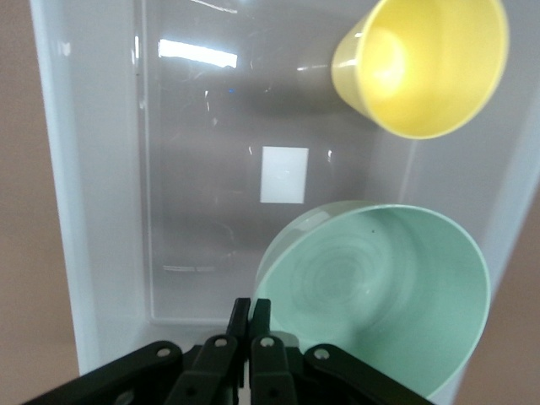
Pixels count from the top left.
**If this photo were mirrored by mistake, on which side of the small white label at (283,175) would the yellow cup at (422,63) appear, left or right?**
left

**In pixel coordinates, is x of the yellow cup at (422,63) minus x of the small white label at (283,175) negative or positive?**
positive

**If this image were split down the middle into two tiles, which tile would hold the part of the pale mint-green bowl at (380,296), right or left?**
right

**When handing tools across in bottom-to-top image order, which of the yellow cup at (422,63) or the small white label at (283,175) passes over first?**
the small white label

